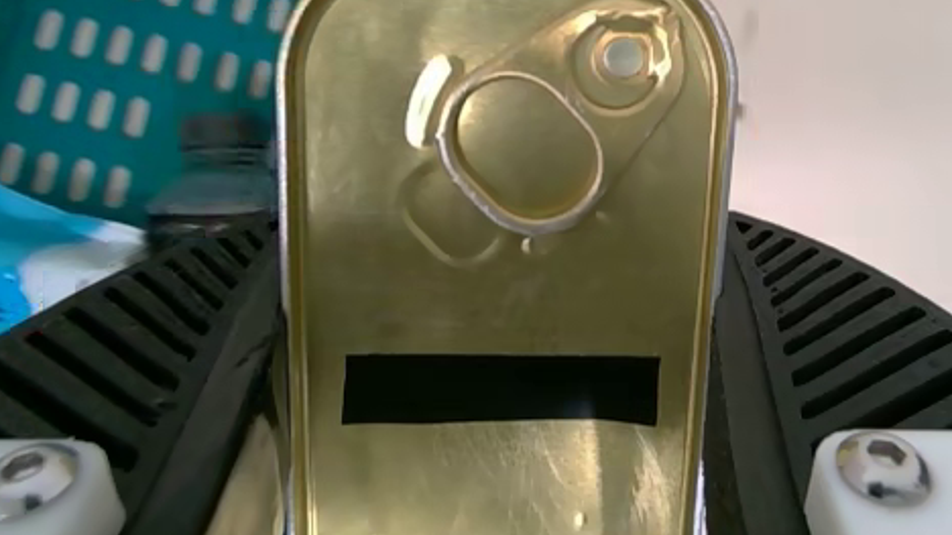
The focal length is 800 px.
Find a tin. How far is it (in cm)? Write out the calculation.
Position in the image: (507, 110)
Endpoints: (285, 298), (712, 298)
Size in the image = 712 - 285 = 427 px
Actual size ≈ 5.5 cm
Distance from the camera = focal length · actual size / size in the image = 800 · 5.5 / 427 = 10.3 cm
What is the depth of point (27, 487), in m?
0.064
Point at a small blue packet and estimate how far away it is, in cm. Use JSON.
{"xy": [9, 255], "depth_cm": 36.0}
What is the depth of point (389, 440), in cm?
10.4
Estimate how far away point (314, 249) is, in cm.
10.0
